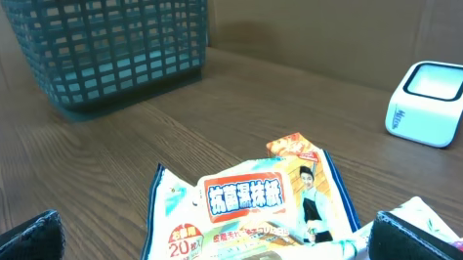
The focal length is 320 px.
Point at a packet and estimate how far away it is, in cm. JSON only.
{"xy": [225, 220], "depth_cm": 30.4}
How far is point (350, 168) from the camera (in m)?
0.416
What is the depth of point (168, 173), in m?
0.359
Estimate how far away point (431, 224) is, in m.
0.292
